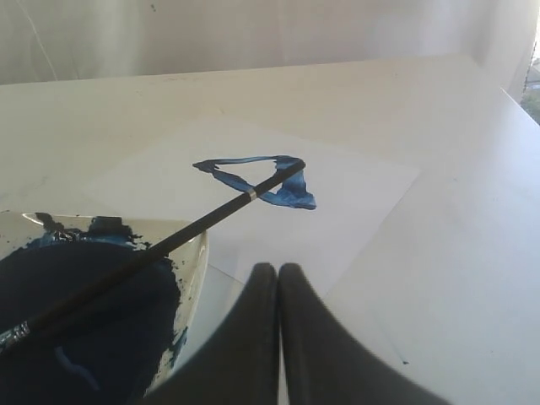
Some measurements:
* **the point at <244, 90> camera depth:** 0.65 m
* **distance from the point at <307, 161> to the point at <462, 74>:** 0.32 m
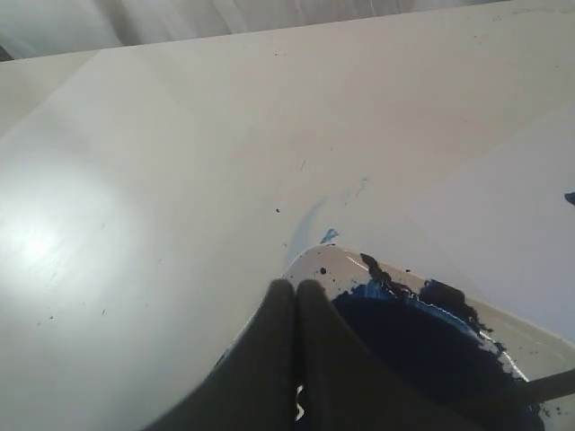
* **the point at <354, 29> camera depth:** 0.68 m
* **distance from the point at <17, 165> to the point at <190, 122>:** 0.44 m
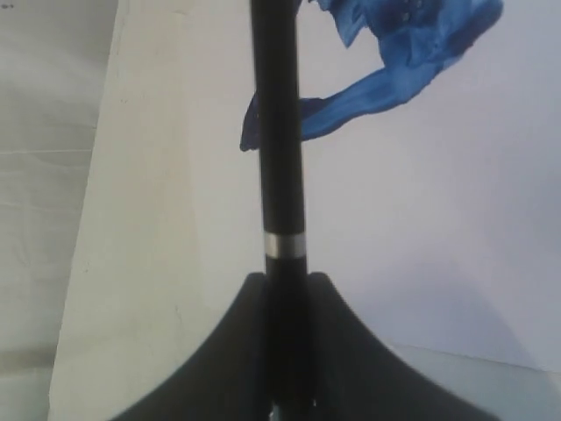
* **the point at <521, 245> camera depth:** 0.13 m
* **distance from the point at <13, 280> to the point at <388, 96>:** 0.98 m
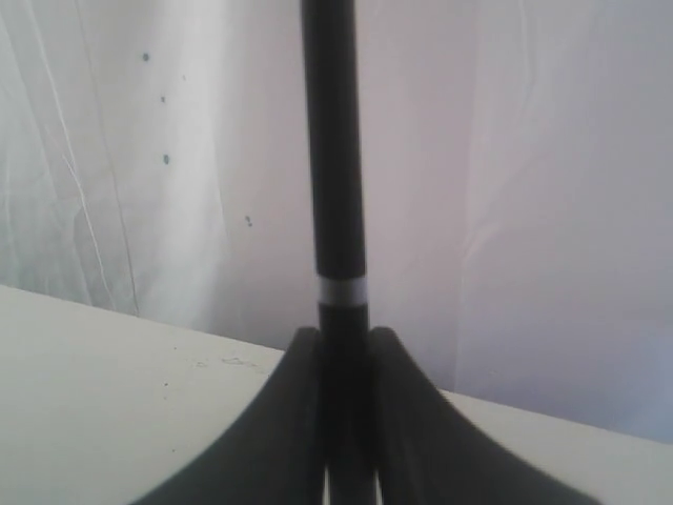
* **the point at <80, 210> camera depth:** 0.66 m
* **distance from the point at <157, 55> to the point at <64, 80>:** 0.14 m
